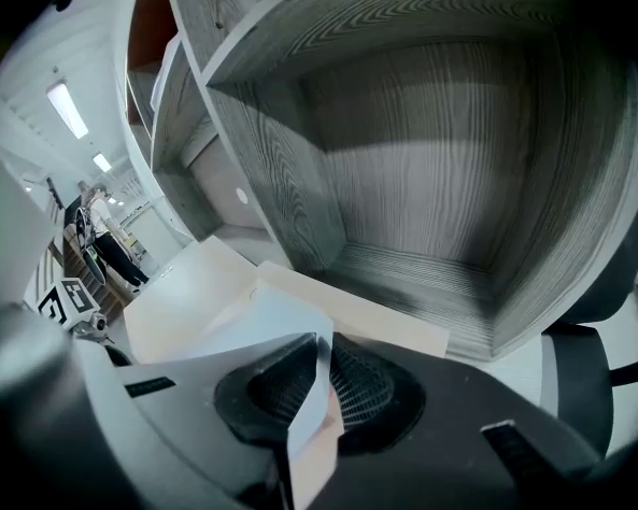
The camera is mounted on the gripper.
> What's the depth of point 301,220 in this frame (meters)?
0.202 m
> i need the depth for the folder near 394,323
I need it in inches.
4.7 in
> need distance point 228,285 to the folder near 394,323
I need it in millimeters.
301 mm
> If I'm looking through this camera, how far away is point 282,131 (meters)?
0.149 m
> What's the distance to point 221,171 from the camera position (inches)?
15.5 in
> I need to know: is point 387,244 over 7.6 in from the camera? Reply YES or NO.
YES
